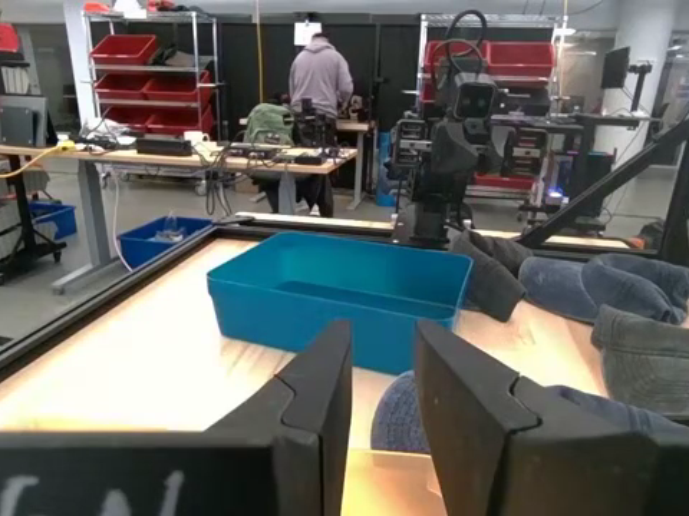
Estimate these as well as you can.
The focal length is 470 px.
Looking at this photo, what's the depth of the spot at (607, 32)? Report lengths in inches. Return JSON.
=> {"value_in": 153.5}
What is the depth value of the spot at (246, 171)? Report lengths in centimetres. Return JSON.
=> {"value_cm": 235.6}
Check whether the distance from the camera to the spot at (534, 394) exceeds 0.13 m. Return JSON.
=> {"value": false}
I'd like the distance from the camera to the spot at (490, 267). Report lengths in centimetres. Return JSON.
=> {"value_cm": 59.4}
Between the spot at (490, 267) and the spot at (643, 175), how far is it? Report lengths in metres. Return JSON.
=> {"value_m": 0.394}
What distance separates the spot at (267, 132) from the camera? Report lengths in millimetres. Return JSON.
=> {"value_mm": 3178}
